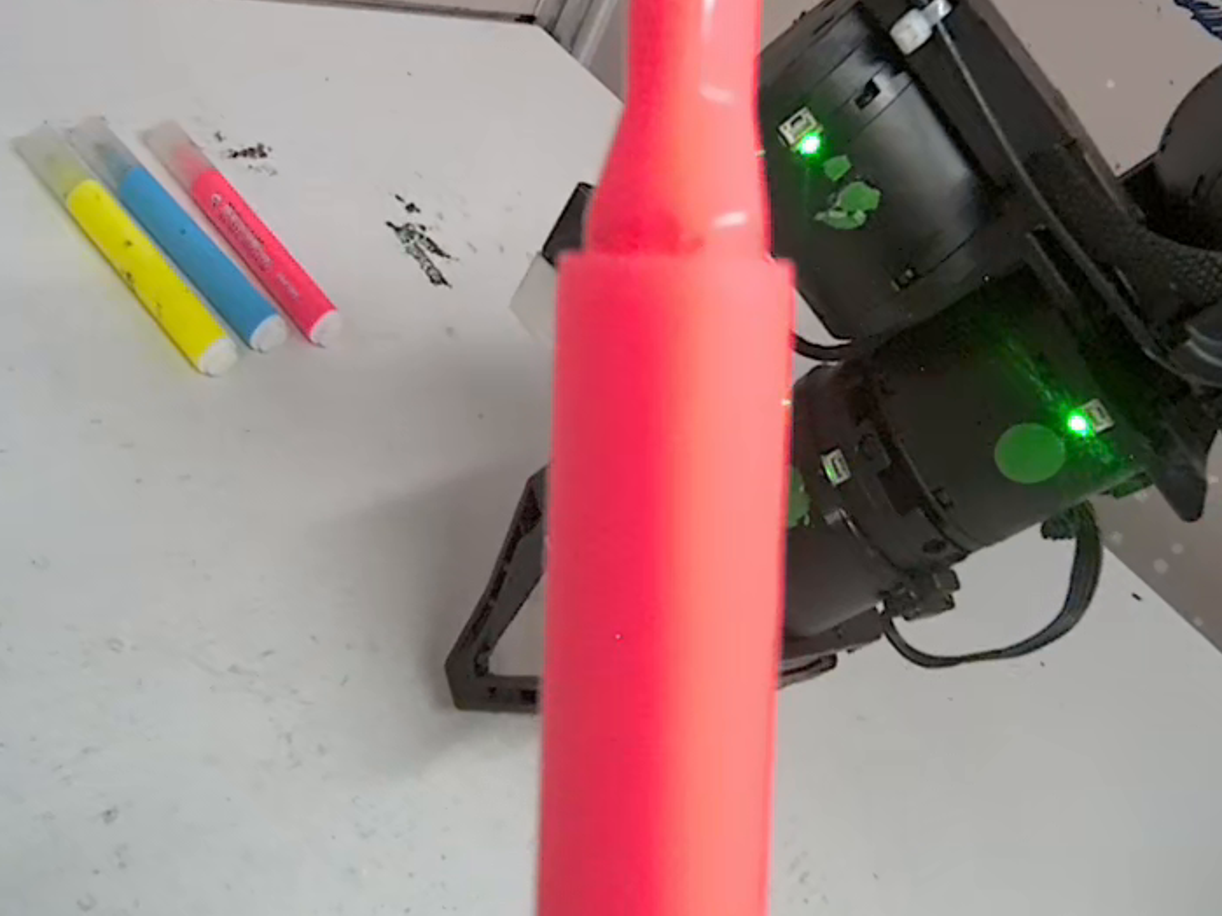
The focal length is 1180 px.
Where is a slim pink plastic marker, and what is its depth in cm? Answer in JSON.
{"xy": [666, 476], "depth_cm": 6.8}
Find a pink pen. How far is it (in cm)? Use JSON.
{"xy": [177, 154], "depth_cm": 51.3}
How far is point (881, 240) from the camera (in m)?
0.258
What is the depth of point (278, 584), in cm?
37.4
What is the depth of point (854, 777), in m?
0.432
